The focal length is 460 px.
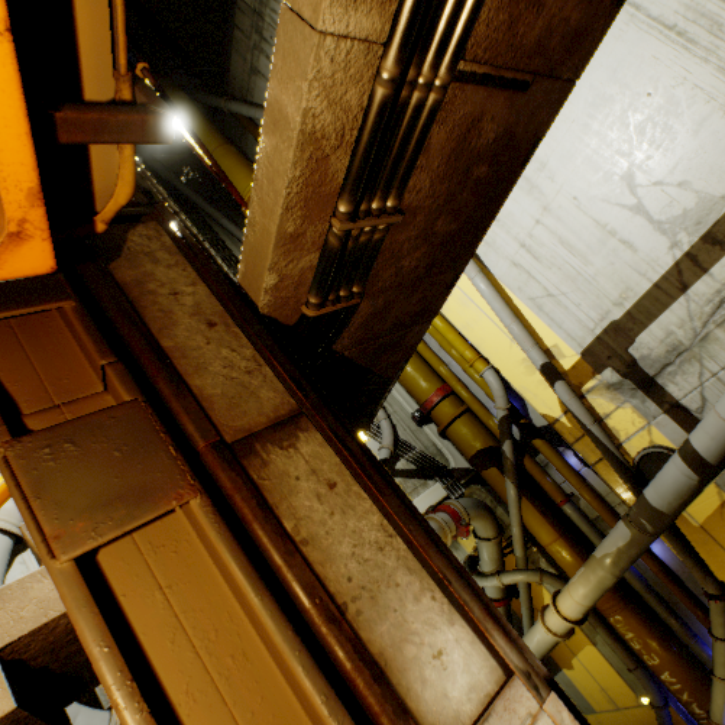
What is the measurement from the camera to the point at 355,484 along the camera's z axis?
1981 millimetres

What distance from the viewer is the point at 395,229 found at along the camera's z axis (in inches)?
111

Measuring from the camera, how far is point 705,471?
523 centimetres

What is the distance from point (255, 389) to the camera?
2.15m

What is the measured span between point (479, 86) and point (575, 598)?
25.0 feet

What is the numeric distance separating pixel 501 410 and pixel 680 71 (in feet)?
16.9

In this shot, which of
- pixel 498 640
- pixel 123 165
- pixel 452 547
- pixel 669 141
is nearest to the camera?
pixel 498 640

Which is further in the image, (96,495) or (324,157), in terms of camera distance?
(324,157)

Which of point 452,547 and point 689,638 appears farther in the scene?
point 452,547

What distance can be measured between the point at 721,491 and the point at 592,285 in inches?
136

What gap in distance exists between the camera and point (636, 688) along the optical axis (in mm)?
8134

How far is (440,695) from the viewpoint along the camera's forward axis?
4.99 ft

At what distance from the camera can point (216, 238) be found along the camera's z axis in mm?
11839

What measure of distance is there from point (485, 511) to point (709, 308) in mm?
5027

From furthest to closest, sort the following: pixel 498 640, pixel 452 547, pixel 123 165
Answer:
pixel 452 547 → pixel 123 165 → pixel 498 640

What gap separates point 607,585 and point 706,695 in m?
2.91

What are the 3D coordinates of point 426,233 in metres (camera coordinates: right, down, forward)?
(0.42, -0.82, 3.07)

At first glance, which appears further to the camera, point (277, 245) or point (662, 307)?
point (662, 307)

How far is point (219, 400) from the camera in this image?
205 centimetres

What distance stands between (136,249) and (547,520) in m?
8.35

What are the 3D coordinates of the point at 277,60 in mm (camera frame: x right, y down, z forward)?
(-317, -1132, 1866)

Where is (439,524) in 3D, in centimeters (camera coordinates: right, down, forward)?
(136, 288, 792)

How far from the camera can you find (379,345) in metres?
3.91
